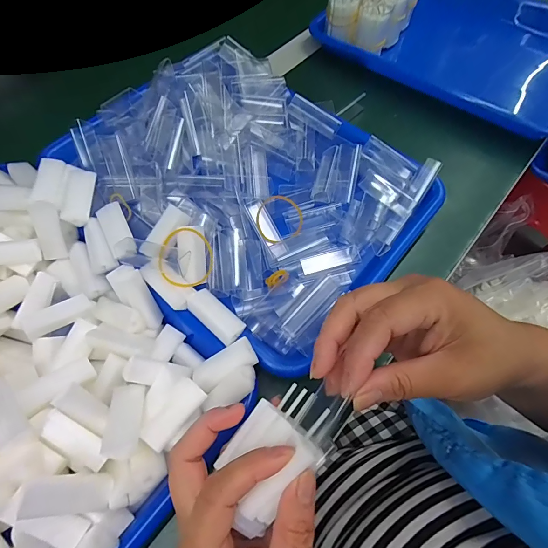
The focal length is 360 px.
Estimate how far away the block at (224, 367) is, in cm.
25.5
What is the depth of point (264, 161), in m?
0.31
